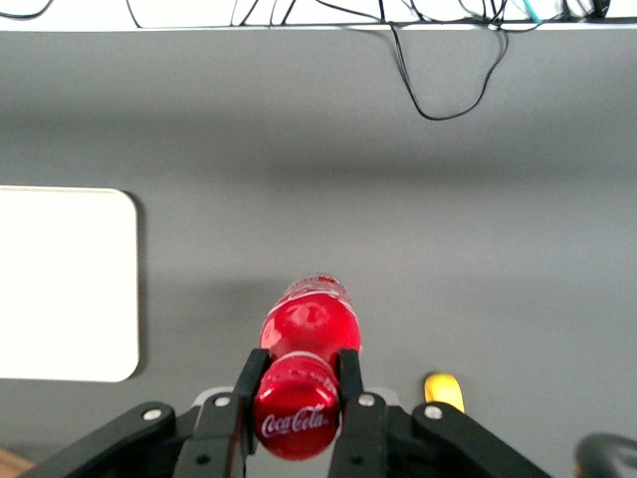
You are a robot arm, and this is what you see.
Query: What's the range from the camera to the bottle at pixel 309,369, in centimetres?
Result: About 11.9 cm.
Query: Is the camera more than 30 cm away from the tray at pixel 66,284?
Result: yes
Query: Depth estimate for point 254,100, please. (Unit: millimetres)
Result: About 500 mm from the camera.
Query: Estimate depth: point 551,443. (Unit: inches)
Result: Roughly 21.2 in.
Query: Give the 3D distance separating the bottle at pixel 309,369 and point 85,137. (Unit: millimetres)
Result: Roughly 526 mm.
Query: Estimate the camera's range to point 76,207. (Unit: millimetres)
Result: Its depth is about 512 mm.
